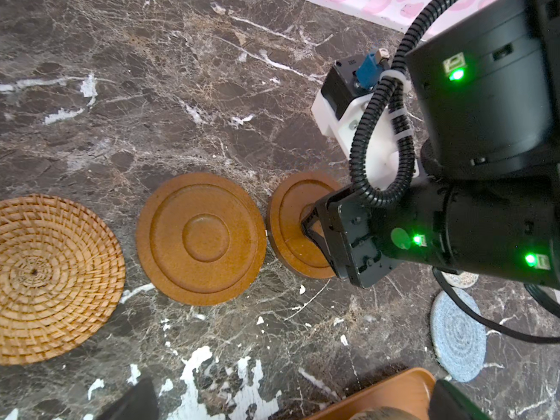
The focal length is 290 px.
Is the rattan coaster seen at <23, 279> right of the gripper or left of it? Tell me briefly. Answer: Left, judging by the image.
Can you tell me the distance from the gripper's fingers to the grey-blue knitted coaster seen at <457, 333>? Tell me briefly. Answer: The fingertips are 360 millimeters from the grey-blue knitted coaster seen at <457, 333>.
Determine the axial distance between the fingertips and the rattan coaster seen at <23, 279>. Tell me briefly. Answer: I'd say 100 millimeters.
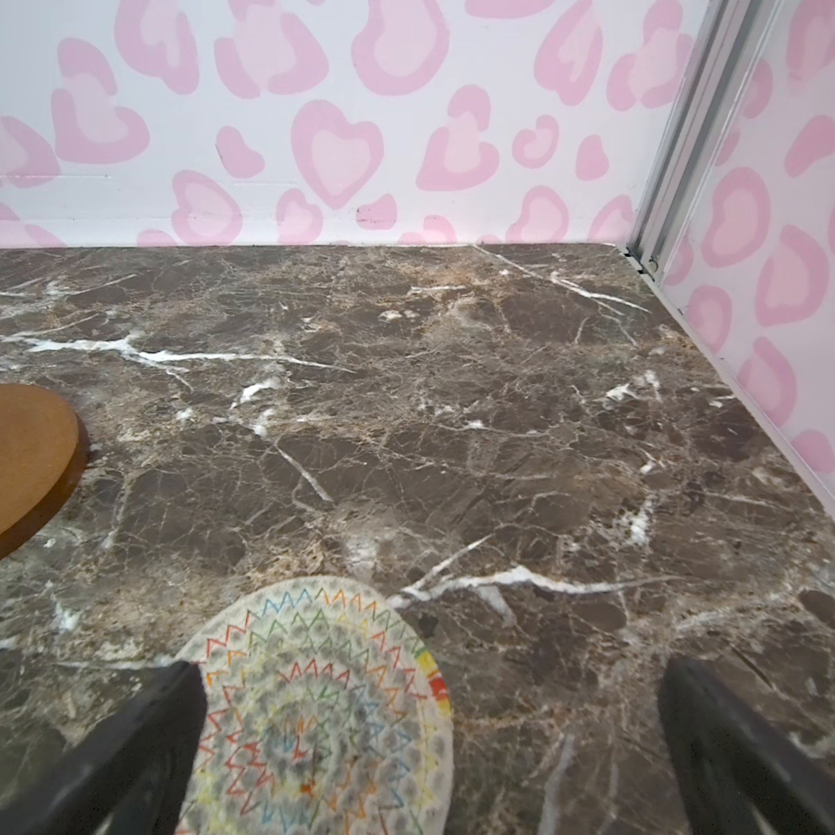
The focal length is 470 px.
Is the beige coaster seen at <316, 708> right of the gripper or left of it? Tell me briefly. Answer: Left, judging by the image.
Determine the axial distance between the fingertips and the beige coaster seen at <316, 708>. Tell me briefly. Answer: I'd say 41 millimeters.
